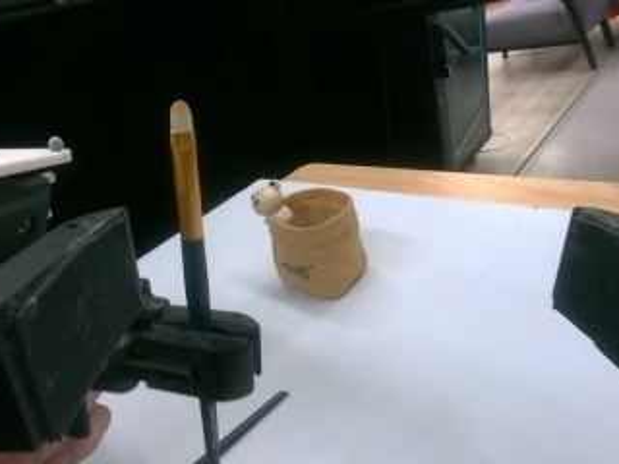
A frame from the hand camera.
farther-by point (465,213) vs point (300,432) (inches) = 6.5
depth reading for point (387,434) (inches) = 9.8
true distance point (474,178) to point (300,432) (inches) = 15.3
point (474,178) compared to point (291,115), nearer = point (474,178)
